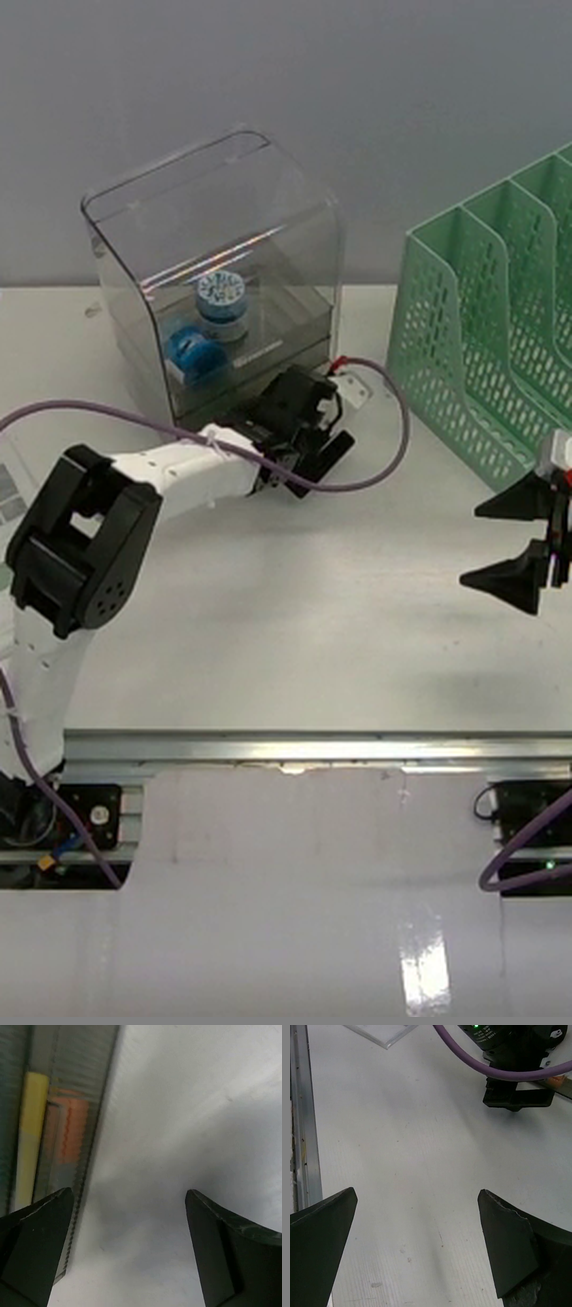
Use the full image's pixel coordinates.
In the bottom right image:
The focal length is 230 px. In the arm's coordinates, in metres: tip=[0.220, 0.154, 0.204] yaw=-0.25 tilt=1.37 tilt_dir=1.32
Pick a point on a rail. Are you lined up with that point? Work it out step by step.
Rail: at (300, 1119)
Spot straight below the gripper: (422, 1245)
Offset right in the picture: about -0.235 m
Offset up in the picture: about 0.228 m
Picture right, in the arm's axes = (cos(yaw), sin(yaw)) = (cos(-0.25), sin(-0.25)) = (0.969, -0.247)
Picture up, in the arm's axes = (-sin(yaw), cos(yaw)) = (0.247, 0.969)
Move = offset right * picture right + offset up * picture up = -0.235 * (0.969, -0.247) + 0.228 * (0.247, 0.969) = (-0.171, 0.279) m
New position = tip + move = (0.220, 0.154) + (-0.171, 0.279) = (0.049, 0.433) m
Distance to move = sqrt((-0.171)^2 + 0.279^2) = 0.327 m
Lined up (within 0.02 m)? 0.327 >= 0.02, so no
